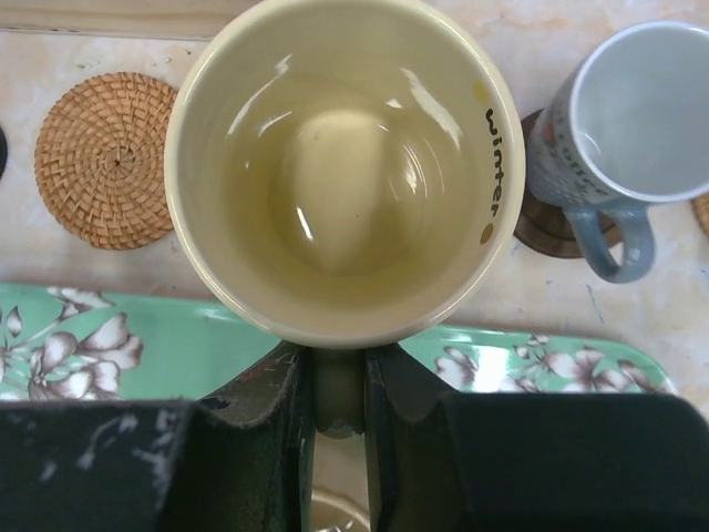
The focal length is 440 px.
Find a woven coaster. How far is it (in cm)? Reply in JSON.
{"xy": [102, 135], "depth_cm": 26.1}
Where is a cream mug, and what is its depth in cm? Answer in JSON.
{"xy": [346, 146], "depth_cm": 13.4}
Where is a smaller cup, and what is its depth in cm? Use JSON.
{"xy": [616, 146], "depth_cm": 22.7}
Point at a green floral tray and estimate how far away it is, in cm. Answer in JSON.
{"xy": [72, 344], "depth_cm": 26.1}
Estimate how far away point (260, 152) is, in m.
0.128
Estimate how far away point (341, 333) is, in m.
0.104
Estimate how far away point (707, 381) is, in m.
0.250
